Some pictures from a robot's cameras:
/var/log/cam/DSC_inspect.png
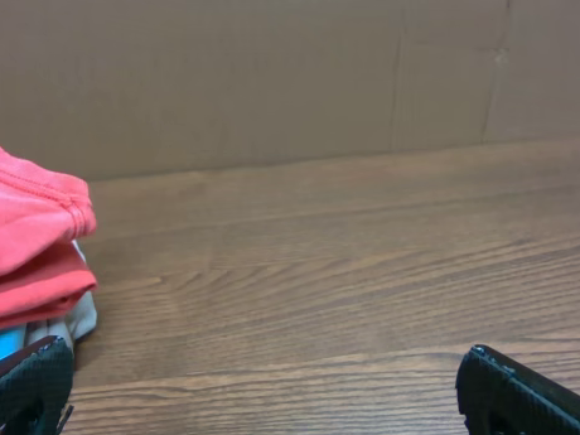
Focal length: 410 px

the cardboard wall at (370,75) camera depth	57.2 centimetres.
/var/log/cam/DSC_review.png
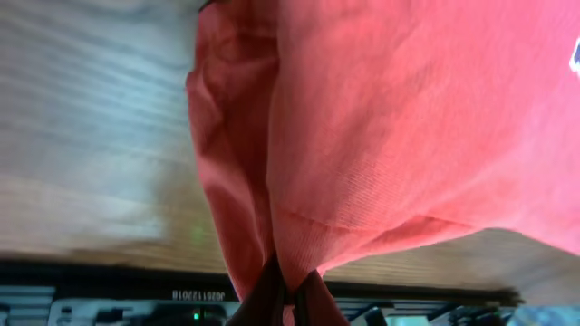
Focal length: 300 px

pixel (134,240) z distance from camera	21.5 centimetres.
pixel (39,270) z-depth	20.6 centimetres.
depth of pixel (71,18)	11.3 centimetres.
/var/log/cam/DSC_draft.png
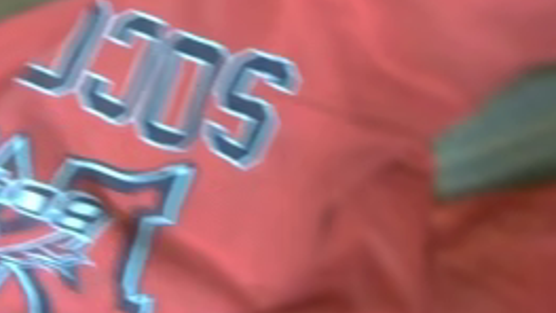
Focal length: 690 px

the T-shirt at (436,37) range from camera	28.0 centimetres.
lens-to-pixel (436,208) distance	28.8 centimetres.
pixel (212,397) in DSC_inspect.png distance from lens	27.6 centimetres.
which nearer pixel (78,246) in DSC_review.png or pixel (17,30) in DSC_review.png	Pixel (17,30) in DSC_review.png.
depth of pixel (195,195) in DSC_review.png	19.5 centimetres.
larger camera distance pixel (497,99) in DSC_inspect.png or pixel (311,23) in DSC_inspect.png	Pixel (497,99) in DSC_inspect.png.
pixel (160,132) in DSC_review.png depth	15.6 centimetres.
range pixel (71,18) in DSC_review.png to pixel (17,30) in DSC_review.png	2.0 centimetres.
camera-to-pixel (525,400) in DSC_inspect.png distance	7.5 centimetres.
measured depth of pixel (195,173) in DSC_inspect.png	60.4 centimetres.
